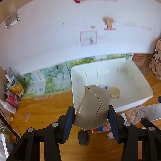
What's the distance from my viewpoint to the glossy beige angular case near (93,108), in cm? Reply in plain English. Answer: The glossy beige angular case near (93,108) appears at a camera distance of 10.0 cm.
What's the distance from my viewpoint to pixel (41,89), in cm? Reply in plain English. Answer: Pixel (41,89) appears at a camera distance of 46.7 cm.
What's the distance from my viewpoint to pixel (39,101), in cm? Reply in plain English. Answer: Pixel (39,101) appears at a camera distance of 41.8 cm.
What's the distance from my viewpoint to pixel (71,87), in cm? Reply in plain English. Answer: Pixel (71,87) appears at a camera distance of 43.8 cm.
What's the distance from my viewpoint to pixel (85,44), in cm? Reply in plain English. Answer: Pixel (85,44) appears at a camera distance of 35.7 cm.
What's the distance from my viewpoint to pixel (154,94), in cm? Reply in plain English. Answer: Pixel (154,94) appears at a camera distance of 31.8 cm.
